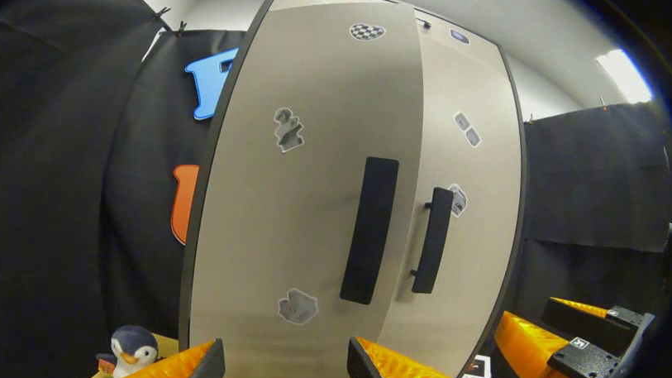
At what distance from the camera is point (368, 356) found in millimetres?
102

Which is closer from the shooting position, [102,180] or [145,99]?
[102,180]

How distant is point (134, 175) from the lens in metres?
0.620

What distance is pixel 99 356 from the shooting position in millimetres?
275

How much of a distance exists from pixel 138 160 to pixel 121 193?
125 mm

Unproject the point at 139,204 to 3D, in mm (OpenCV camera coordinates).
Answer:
(-573, 30, 621)

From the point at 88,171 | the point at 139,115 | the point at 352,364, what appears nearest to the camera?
the point at 352,364

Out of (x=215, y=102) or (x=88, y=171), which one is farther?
(x=215, y=102)

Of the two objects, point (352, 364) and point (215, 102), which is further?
point (215, 102)

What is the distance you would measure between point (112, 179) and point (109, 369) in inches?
23.54

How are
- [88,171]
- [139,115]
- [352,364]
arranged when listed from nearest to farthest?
[352,364], [88,171], [139,115]

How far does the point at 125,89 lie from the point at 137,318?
0.854 metres

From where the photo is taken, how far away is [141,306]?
58.2 cm

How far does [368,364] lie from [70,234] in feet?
2.666

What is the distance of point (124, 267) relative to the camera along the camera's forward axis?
57.9 cm

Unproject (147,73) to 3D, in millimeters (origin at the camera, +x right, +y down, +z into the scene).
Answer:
(-610, -495, 659)

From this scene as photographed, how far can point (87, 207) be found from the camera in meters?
0.490

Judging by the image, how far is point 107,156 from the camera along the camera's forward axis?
1.814 ft

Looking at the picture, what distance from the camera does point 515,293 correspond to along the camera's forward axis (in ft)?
2.940

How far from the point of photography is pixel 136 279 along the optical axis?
590 mm

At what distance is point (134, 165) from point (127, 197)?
11.1 centimetres

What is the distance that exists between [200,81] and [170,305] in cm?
84.3

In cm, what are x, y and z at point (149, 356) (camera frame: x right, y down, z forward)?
(-33.6, 33.9, 29.6)
